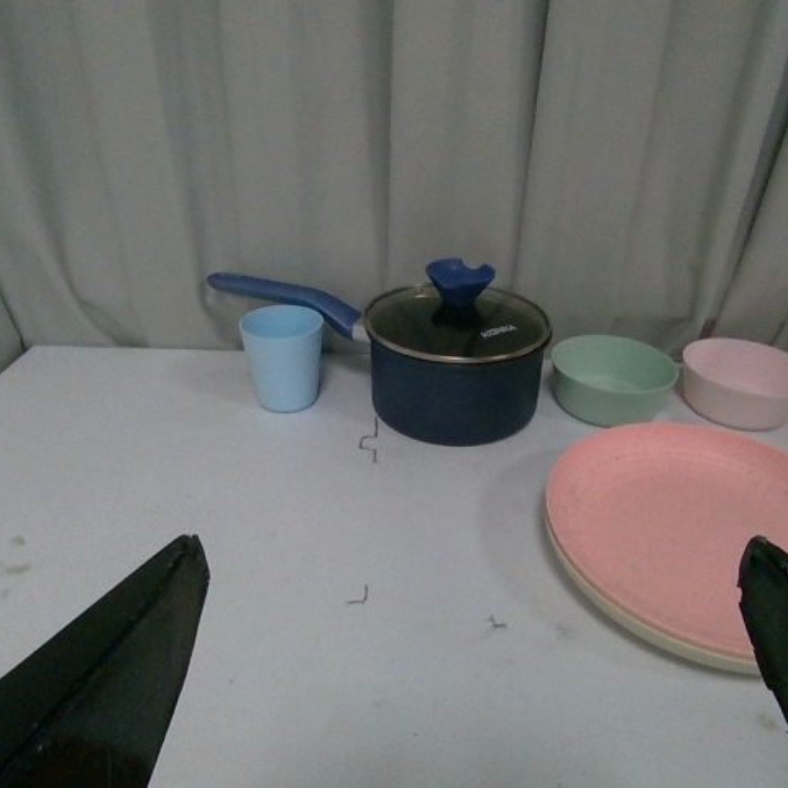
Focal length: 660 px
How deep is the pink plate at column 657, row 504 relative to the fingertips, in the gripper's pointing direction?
In the gripper's forward direction, the gap from the tips to the pink plate at column 657, row 504 measures 317 millimeters.
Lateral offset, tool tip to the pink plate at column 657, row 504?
Relative to the jaws, the side-to-side position of the pink plate at column 657, row 504 is 189 millimeters right.
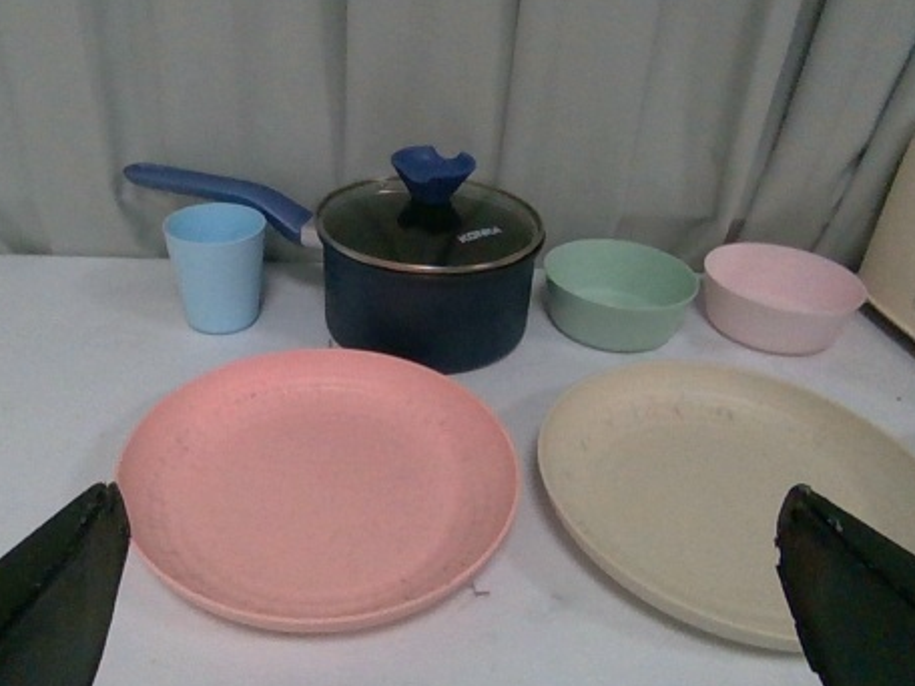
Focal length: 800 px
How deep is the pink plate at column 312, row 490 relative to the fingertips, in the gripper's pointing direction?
In the gripper's forward direction, the gap from the tips to the pink plate at column 312, row 490 measures 278 millimeters.
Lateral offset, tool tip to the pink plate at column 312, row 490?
Relative to the jaws, the side-to-side position of the pink plate at column 312, row 490 is 38 millimeters left.
